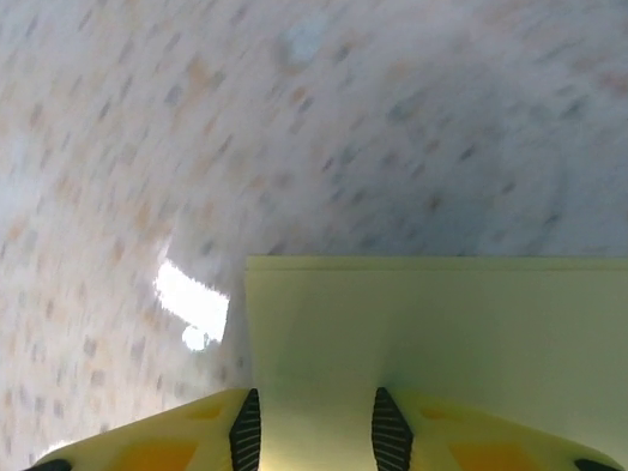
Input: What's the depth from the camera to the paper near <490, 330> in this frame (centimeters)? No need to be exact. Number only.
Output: 9
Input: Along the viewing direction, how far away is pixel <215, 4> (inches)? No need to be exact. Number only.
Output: 3
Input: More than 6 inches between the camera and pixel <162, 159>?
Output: No.
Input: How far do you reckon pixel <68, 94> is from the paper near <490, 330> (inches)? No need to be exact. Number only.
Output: 4
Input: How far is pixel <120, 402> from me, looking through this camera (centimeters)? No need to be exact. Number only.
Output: 10
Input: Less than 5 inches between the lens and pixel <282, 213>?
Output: Yes.
